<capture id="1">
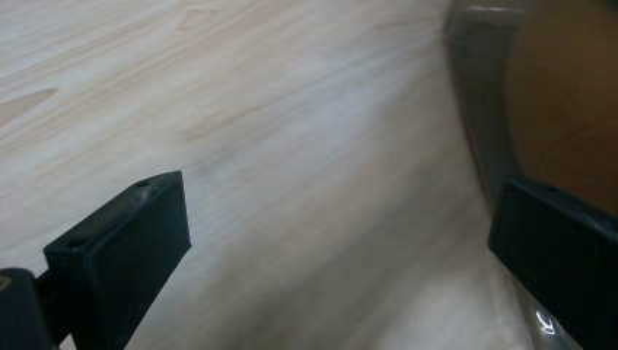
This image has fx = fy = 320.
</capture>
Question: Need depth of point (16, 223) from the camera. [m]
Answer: 0.121 metres.

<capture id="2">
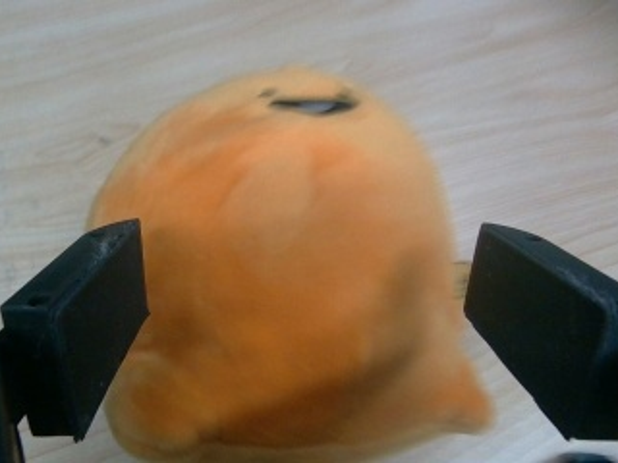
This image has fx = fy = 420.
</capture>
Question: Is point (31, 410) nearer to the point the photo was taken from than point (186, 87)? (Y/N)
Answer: Y.

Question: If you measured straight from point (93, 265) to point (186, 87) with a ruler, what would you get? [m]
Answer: 0.217 metres.

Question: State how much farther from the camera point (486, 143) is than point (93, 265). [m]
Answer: 0.178 metres.

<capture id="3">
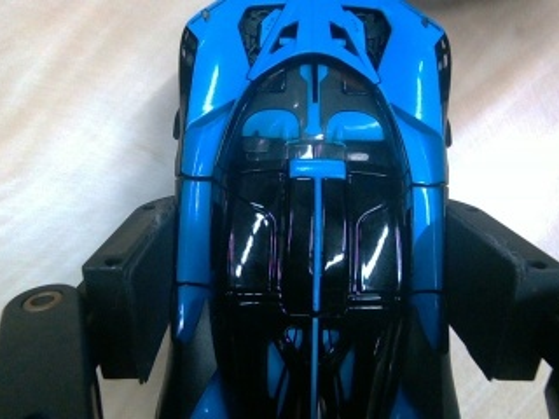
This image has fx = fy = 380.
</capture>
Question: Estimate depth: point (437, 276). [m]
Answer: 0.080 metres.

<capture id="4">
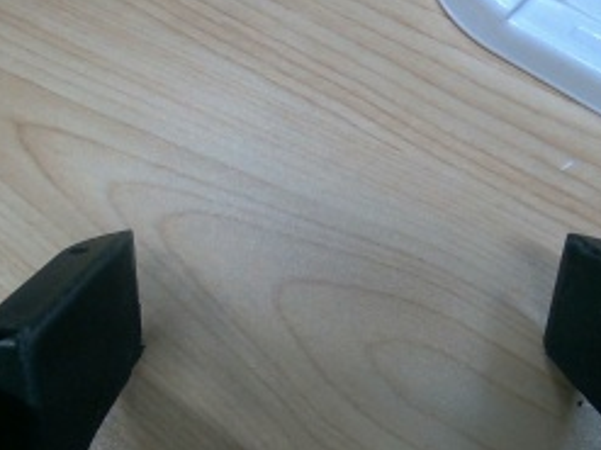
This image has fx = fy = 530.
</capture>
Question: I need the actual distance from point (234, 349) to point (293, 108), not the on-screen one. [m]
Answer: 0.061 metres.

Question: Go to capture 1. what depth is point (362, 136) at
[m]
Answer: 0.148 metres.

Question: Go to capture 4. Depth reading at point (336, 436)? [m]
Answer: 0.093 metres.

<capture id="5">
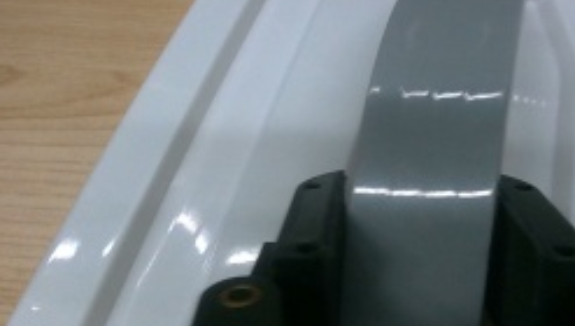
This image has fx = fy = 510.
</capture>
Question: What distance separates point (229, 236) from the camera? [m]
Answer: 0.128 metres.

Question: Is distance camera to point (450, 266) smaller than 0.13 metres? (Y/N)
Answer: Y.

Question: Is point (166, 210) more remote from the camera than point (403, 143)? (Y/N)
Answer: Y.

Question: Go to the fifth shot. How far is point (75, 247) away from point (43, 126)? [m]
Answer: 0.049 metres.

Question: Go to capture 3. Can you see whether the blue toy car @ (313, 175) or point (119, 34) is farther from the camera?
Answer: Point (119, 34).

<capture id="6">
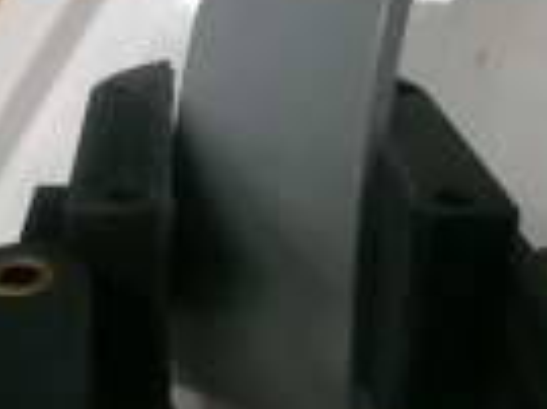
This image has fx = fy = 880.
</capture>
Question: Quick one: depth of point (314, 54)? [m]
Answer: 0.087 metres.

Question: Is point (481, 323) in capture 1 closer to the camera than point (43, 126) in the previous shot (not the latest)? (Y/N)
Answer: Y.

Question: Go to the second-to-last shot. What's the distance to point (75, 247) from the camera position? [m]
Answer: 0.122 metres.

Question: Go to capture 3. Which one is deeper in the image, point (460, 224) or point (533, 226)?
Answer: Point (533, 226).

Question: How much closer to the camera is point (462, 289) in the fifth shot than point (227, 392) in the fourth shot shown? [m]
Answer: 0.024 metres.

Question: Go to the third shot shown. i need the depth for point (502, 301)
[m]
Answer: 0.068 metres.

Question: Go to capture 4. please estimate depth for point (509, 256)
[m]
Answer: 0.111 metres.

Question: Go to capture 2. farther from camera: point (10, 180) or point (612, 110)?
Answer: Point (612, 110).

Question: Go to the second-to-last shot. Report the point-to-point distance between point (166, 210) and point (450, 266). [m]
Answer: 0.082 metres.

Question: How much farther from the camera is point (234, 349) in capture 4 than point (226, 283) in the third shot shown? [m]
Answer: 0.024 metres.

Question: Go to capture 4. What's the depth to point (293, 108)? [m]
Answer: 0.130 metres.

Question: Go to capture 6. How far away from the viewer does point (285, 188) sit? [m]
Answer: 0.089 metres.

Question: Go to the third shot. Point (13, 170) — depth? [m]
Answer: 0.140 metres.

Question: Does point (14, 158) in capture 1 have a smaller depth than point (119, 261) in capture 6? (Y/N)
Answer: N.

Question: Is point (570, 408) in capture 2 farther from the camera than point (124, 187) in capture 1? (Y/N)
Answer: N.

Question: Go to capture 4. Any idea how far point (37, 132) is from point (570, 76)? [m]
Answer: 0.130 metres.

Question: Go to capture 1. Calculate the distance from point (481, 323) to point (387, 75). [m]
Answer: 0.119 metres.

